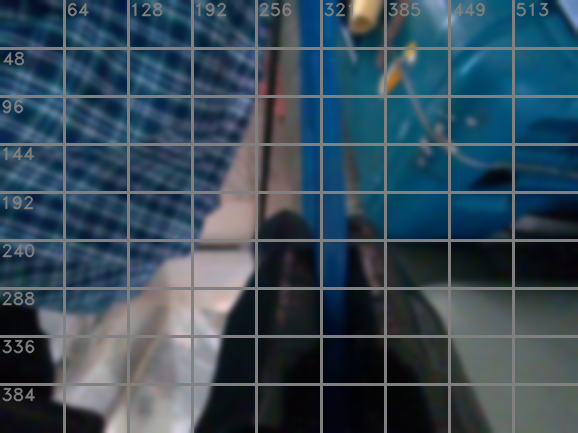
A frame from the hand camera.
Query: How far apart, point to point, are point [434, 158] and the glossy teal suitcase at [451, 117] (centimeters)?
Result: 3.6
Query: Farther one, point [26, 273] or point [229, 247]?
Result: point [229, 247]
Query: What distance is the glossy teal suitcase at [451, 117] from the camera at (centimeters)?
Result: 28.0
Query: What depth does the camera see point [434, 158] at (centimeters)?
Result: 30.2
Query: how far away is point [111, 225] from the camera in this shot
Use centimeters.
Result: 28.2
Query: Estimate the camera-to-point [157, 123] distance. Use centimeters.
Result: 25.5
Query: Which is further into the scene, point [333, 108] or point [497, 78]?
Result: point [497, 78]
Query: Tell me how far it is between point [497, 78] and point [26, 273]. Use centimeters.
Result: 40.9
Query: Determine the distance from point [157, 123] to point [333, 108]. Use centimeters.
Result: 20.9
